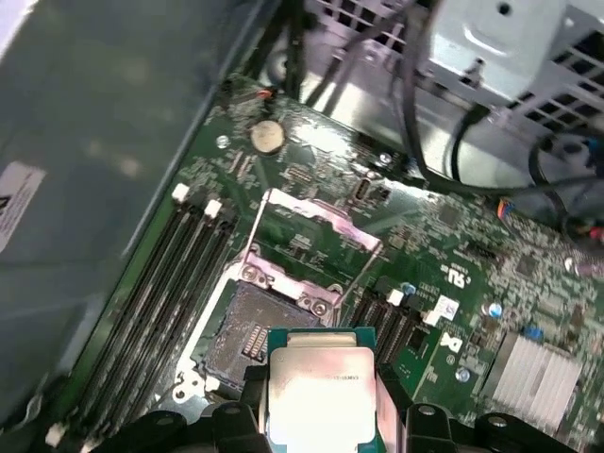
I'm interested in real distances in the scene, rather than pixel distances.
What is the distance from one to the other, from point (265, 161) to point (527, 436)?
0.604 feet

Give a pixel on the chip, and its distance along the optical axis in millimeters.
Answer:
[321,388], 148 millimeters

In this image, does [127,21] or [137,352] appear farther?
[137,352]

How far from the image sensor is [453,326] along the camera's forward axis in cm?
23.0

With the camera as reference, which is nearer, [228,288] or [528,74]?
[528,74]

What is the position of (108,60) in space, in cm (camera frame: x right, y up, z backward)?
(-6.5, 5.8, -12.6)

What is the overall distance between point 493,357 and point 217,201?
19.5 cm

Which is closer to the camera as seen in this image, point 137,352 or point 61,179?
point 61,179

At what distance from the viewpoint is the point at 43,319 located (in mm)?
168

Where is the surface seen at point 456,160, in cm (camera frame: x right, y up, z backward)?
(10.0, 4.5, -24.0)

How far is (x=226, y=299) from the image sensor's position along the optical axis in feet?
0.729

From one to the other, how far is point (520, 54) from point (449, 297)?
0.453ft

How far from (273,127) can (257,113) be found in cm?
1.6

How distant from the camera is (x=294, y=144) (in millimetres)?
233

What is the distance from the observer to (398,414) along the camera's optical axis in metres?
0.111

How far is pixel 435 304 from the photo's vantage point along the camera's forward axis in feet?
0.755

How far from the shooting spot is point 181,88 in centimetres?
18.8

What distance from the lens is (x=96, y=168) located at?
5.96 inches
